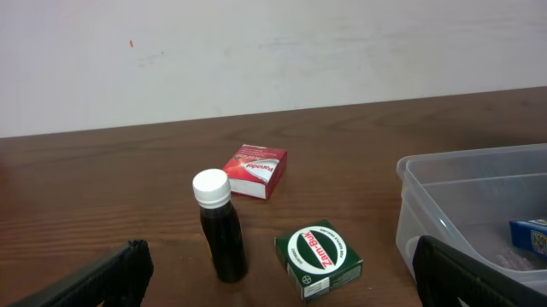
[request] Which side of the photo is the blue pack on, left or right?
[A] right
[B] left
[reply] [A] right
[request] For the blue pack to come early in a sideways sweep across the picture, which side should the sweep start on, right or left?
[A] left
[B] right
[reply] [B] right
